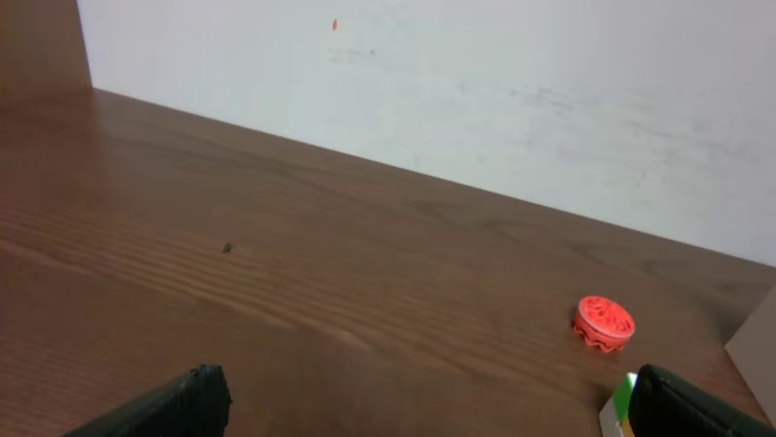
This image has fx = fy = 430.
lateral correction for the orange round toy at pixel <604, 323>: right
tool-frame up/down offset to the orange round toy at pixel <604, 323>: down by 6in
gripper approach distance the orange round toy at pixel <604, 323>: 9in
